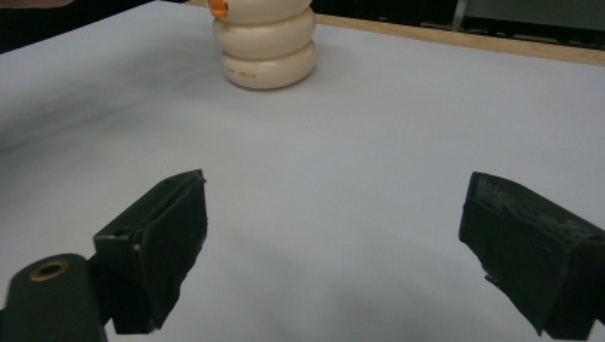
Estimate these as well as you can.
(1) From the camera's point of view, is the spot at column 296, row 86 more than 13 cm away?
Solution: yes
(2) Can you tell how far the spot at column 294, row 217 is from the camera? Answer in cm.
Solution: ~19.8 cm
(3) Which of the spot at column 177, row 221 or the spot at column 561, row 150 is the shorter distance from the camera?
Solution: the spot at column 177, row 221
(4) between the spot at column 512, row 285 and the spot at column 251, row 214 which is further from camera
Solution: the spot at column 251, row 214
